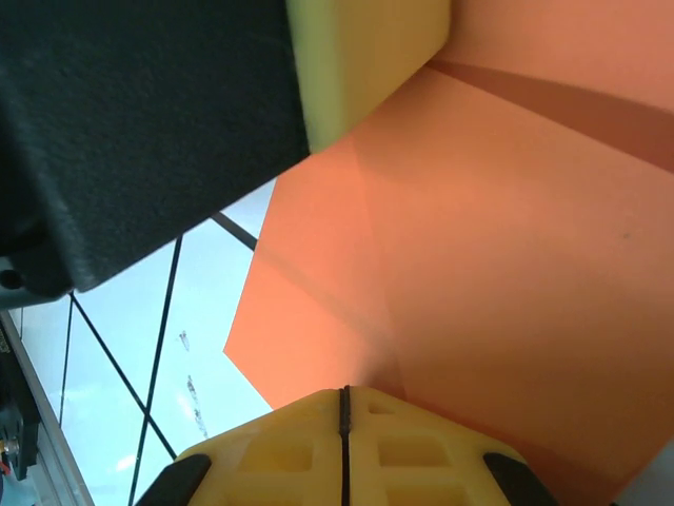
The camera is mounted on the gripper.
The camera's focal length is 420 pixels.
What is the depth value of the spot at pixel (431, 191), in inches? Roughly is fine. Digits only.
3
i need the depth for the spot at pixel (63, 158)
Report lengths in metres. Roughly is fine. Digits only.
0.05
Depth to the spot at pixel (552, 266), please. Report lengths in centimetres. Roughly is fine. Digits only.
7
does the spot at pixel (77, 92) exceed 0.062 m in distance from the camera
no
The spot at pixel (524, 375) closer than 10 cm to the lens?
yes
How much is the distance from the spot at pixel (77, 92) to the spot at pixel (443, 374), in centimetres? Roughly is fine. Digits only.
7
